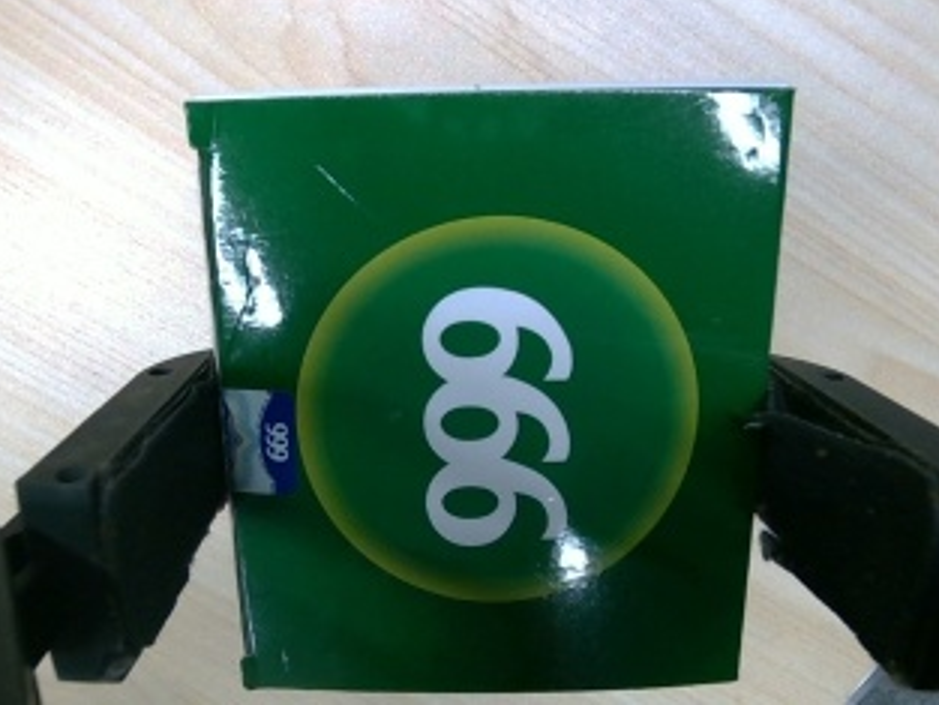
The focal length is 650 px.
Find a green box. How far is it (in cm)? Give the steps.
Position in the image: (493, 250)
Edges: (225, 396), (762, 385)
Apparent size = √((762 - 225)² + (396 - 385)²) = 537 px
Physical size ≈ 6.3 cm
Depth = focal length × physical size / apparent size = 650 × 6.3 / 537 = 7.6 cm
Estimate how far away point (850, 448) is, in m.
0.069
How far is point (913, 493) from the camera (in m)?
0.063
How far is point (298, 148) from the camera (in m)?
0.070
